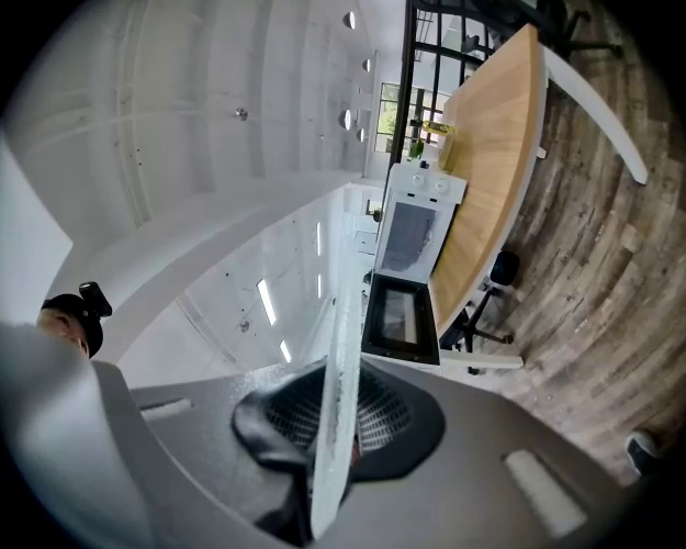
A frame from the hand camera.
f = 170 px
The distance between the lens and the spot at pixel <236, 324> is 3056 millimeters.
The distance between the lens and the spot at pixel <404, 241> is 616 millimeters.
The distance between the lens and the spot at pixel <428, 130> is 560 millimeters.
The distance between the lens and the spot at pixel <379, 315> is 540 millimeters.
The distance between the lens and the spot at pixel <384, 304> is 583 millimeters.
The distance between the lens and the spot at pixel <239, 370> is 3174 millimeters.
